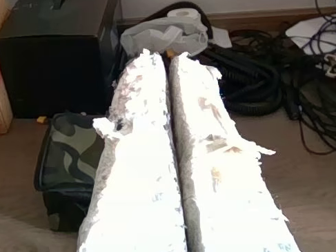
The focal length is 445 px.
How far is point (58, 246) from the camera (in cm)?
87.3
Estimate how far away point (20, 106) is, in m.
1.166
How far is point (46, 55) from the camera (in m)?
1.052
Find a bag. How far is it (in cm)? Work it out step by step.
Location: (68, 158)
Edges: (51, 229), (80, 113)
Span in pixels = √((80 − 51)² + (229 − 113)²) = 120 px
Actual span ≈ 23.7 cm
Distance = focal length × actual span / span in pixels = 445 × 23.7 / 120 = 87.9 cm
